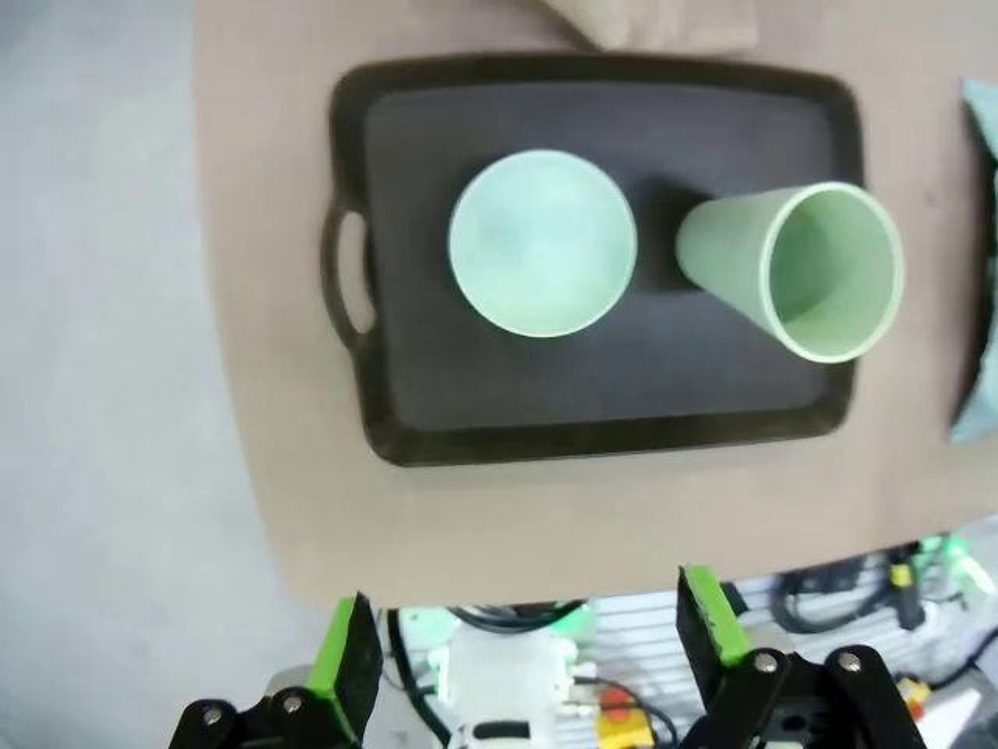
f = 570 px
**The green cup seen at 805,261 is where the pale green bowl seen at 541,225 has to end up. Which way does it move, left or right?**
right

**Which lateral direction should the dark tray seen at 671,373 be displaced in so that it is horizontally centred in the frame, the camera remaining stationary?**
left

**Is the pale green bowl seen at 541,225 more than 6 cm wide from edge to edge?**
yes

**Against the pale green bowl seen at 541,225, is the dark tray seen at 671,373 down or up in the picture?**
down

